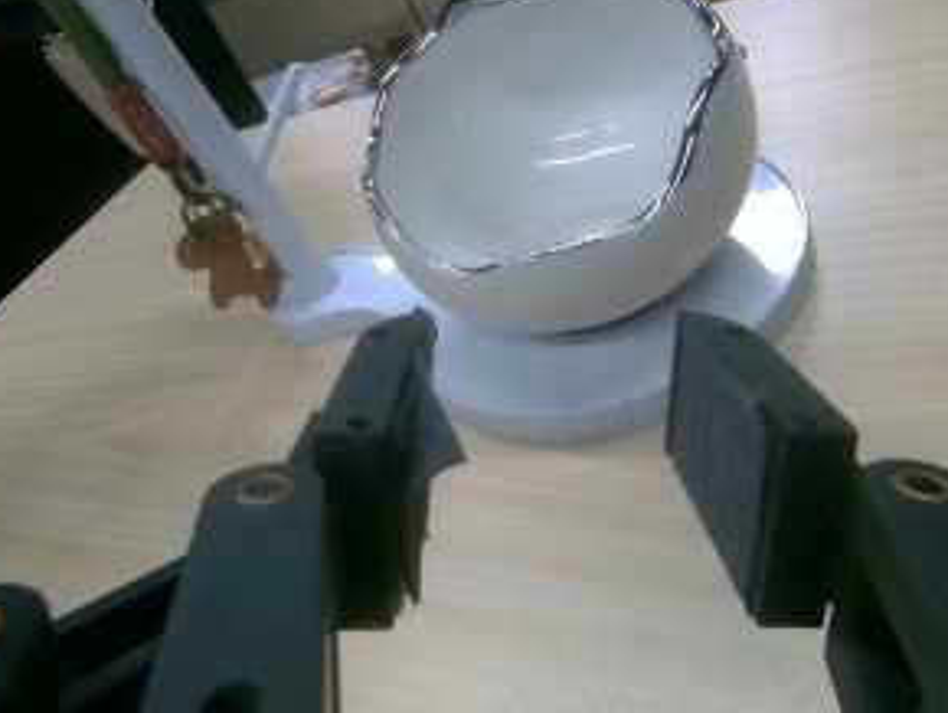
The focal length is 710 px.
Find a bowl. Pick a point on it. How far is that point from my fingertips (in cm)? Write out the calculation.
Where the fingertips would meet: at (544, 375), depth: about 11.2 cm
Bowl: at (560, 165), depth: about 28.5 cm
Ahead = object depth - fingertip depth = 28.5 - 11.2 = 17.3 cm
Right of the fingertips: about 2.1 cm
Down from the fingertips: about -7.2 cm
Total distance = sqrt(ahead^2 + right^2 + down^2) = sqrt(17.3^2 + 2.1^2 + (-7.2)^2) = 18.9 cm
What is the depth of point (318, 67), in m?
2.619
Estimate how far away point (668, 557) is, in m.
0.199
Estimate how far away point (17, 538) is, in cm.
32.7
